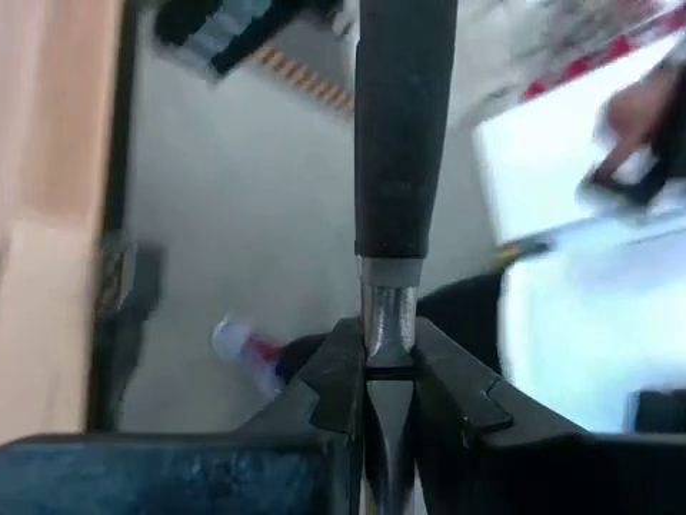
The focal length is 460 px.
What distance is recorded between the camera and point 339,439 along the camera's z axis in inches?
2.18

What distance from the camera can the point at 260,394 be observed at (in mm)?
1406

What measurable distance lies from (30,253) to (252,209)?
1.308 metres

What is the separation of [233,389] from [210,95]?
3.217ft

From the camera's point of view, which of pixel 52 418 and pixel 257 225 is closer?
pixel 52 418

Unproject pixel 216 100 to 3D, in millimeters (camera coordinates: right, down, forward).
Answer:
(-436, -539, 1598)

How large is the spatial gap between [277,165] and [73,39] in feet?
4.617

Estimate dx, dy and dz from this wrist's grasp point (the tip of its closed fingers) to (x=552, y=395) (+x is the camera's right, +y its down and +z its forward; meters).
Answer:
(0.257, 0.157, 0.478)

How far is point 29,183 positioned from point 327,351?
1.020 feet

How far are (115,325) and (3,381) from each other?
0.069 metres

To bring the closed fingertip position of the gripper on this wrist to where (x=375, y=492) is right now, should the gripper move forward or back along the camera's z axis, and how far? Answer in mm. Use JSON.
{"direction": "back", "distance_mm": 23}

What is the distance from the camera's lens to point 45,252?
0.305m

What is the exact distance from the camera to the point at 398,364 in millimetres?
88

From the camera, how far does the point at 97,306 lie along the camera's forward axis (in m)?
0.318

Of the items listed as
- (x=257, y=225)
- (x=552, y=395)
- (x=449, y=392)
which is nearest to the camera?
(x=449, y=392)

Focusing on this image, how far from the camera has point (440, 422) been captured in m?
0.076

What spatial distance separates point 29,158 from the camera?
0.313m

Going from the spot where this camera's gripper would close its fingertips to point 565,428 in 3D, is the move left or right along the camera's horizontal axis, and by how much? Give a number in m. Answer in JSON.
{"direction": "right", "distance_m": 0.018}

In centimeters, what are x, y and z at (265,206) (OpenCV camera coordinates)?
(-27.5, -17.9, 164.2)

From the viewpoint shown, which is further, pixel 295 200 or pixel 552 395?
pixel 295 200

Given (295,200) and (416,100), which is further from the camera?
(295,200)

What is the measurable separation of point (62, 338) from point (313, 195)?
5.251 feet

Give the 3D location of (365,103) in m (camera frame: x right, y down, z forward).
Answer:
(0.004, -0.026, 0.077)

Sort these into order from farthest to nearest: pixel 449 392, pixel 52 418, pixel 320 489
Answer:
pixel 52 418
pixel 449 392
pixel 320 489

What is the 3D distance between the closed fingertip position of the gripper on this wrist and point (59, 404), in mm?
269

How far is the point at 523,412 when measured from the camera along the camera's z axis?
0.063m

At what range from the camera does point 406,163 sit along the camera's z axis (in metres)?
0.078
